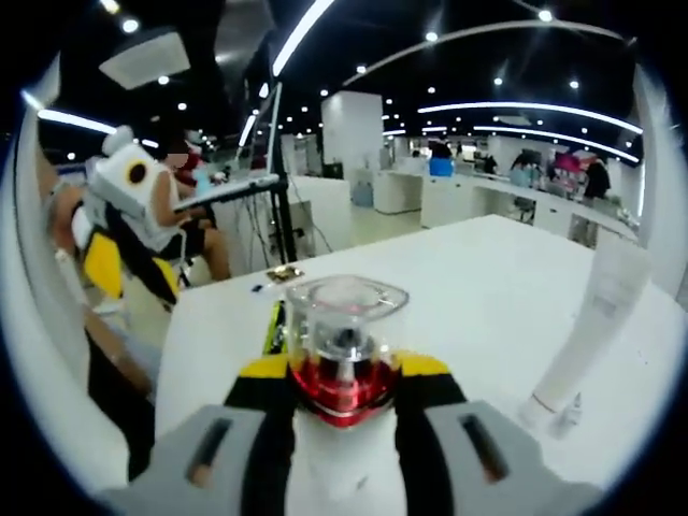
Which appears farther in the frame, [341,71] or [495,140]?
[495,140]

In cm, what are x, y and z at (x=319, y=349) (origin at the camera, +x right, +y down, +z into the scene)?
(-0.9, 3.2, 7.1)

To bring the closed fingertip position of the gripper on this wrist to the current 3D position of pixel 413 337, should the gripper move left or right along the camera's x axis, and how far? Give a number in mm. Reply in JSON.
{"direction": "right", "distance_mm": 76}

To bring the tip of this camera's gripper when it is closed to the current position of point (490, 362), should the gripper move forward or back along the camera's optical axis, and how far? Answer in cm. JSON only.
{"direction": "forward", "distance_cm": 7.7}

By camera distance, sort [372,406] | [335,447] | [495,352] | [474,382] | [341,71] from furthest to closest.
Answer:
[341,71]
[495,352]
[474,382]
[335,447]
[372,406]

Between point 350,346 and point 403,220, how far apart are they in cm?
333.2

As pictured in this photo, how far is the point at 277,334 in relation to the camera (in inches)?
11.00

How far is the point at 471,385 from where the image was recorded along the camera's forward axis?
7.23 inches

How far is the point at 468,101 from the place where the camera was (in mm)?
3554

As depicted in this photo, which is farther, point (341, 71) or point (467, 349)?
point (341, 71)

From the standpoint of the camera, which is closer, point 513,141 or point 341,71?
point 341,71

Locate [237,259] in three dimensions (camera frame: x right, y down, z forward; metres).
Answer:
(-0.882, 0.035, 1.683)

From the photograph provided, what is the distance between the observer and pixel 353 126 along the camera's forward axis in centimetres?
395.1

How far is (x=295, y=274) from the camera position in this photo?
44.0cm

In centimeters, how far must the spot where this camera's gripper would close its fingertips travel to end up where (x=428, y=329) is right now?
18.6

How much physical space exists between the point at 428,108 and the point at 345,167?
8.940 ft

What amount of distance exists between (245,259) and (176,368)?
1.62 metres

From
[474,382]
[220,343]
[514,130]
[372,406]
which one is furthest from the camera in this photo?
[514,130]

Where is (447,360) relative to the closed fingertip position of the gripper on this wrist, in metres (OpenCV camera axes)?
(0.108, 0.068, 0.096)

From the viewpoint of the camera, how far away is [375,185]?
3638 mm

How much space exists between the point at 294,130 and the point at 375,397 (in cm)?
573.2

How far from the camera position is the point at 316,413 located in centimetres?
7.1

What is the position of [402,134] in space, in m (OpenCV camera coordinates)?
(1.489, -3.150, 5.163)

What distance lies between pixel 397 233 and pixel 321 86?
11.435 ft

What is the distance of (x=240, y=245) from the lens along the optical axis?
1.65 metres

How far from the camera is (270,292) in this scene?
0.38 meters

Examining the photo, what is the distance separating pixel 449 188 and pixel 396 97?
3.36 meters
